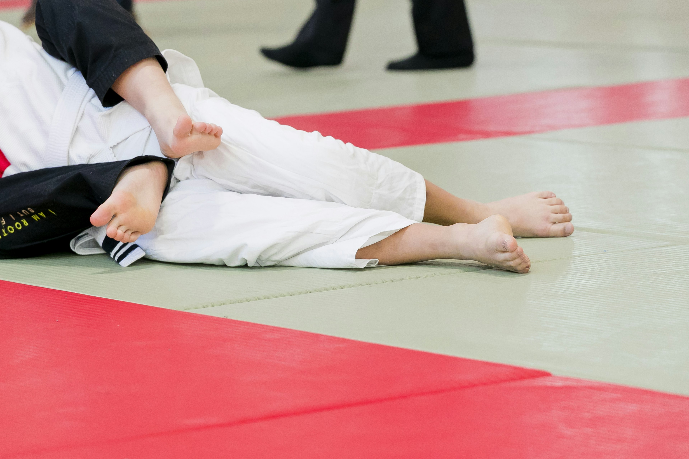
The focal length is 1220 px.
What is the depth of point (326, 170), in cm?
205.8
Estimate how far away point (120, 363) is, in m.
1.72
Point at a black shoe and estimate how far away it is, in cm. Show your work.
Position in the image: (433, 62)
Edges: (388, 65), (473, 59)
Apparent span = sqrt((473 - 388)**2 + (65 - 59)**2) = 85 px
Physical span ~ 29.9 cm
Distance = focal length * physical span / apparent span = 1220 * 29.9 / 85 = 429.2 cm
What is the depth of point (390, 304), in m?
1.88
